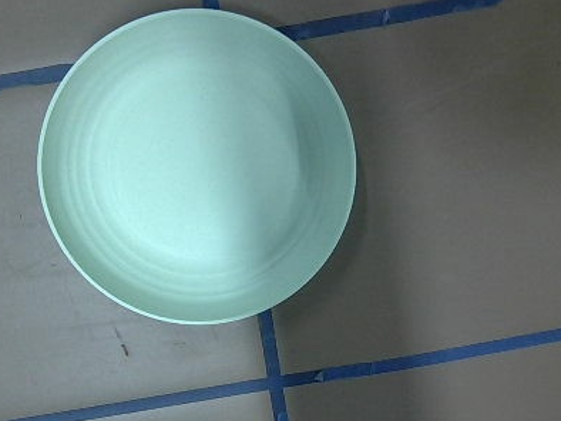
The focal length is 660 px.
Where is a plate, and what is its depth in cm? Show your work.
Location: (197, 167)
Opposite edges: (37, 166), (355, 166)
Size in pixels = 355 - 37 = 318 px
True size ≈ 19.9 cm
Distance from the camera = focal length * true size / size in pixels = 660 * 19.9 / 318 = 41.3 cm
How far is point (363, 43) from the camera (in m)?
0.422
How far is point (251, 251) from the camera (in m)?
0.450
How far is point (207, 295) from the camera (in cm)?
45.1
